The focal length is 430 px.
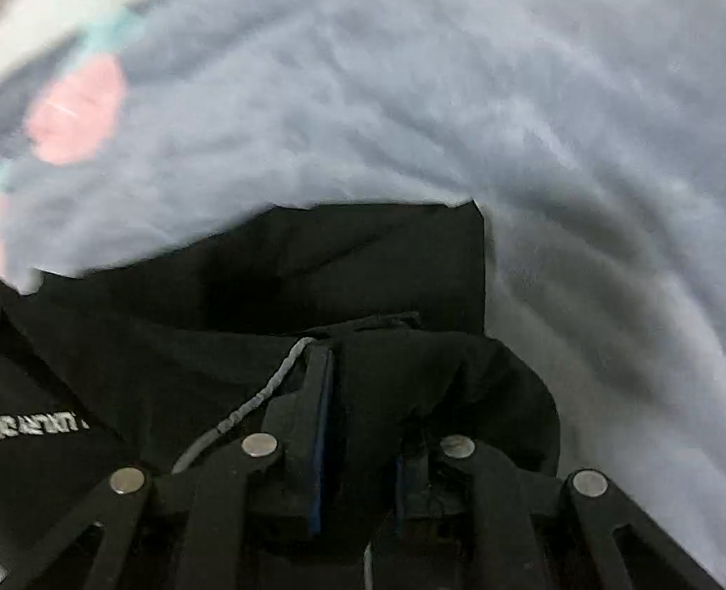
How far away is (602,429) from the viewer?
0.674 feet

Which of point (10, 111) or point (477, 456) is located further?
point (10, 111)

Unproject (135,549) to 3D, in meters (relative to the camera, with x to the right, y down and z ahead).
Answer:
(-0.038, 0.043, 0.056)

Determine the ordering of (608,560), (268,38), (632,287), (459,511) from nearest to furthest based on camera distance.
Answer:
(608,560) → (459,511) → (632,287) → (268,38)

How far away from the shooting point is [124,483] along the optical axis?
0.068 metres

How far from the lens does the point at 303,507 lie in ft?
0.238

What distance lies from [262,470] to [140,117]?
44.8 cm

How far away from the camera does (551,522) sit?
0.069 m

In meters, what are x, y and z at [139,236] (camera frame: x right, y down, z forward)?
(-0.211, -0.052, 0.369)

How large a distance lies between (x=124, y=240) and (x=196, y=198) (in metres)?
0.093

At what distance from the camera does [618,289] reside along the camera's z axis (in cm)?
21.2

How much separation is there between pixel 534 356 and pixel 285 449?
17.7 centimetres

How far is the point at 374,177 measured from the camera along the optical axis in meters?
0.309

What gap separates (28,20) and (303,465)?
2.586 feet

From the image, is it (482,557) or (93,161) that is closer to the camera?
(482,557)

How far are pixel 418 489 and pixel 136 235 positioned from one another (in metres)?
0.380

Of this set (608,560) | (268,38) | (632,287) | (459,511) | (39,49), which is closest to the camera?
(608,560)

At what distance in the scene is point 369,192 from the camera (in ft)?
1.009

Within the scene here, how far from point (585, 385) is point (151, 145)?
1.395ft

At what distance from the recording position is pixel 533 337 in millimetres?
227

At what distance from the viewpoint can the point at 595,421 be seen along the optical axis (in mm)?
207

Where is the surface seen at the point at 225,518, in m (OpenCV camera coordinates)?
(-0.023, 0.038, 0.064)

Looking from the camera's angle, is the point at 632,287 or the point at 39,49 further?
the point at 39,49
